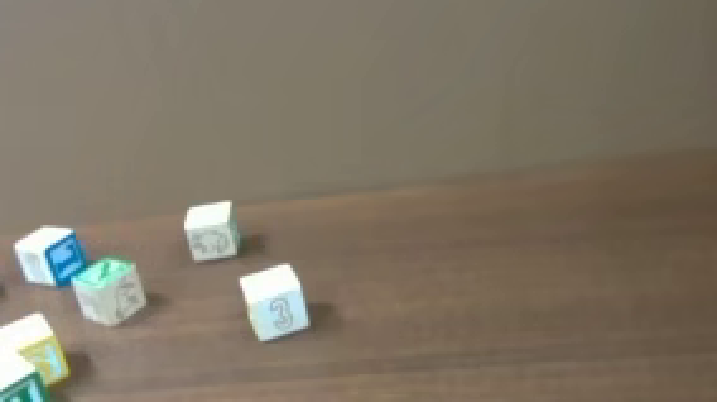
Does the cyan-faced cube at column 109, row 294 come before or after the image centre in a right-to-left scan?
After
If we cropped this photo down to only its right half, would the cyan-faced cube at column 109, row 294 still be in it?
No
